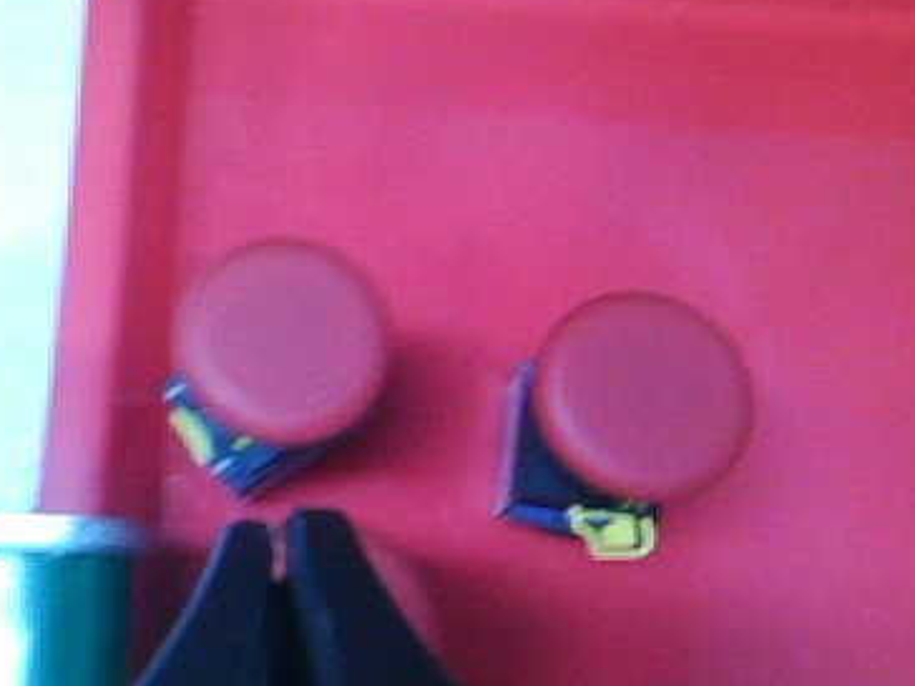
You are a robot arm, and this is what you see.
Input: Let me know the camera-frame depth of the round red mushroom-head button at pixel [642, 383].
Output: Maybe 0.22 m.
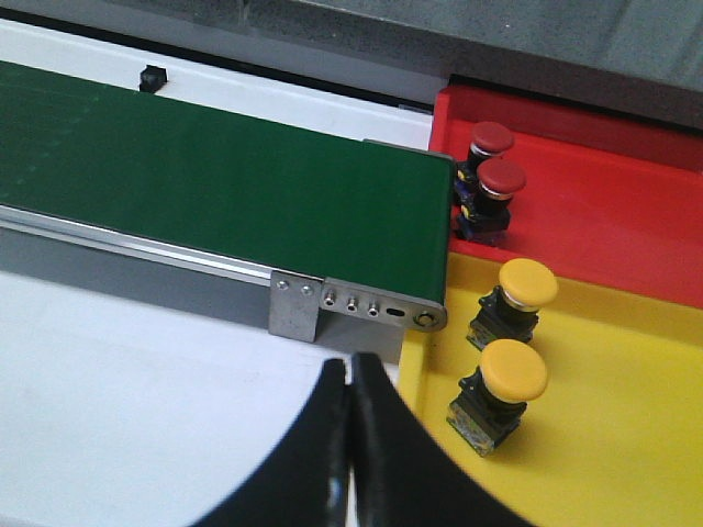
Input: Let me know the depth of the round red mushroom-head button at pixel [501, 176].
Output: Maybe 0.42 m.
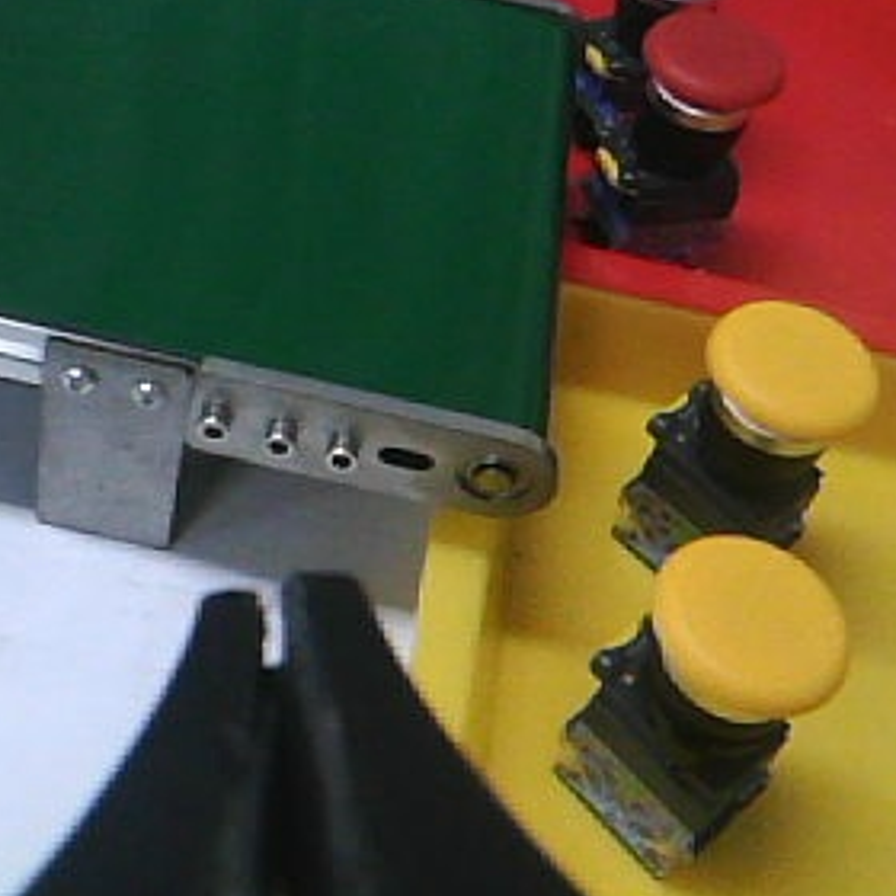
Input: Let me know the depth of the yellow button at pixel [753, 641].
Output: Maybe 0.30 m.
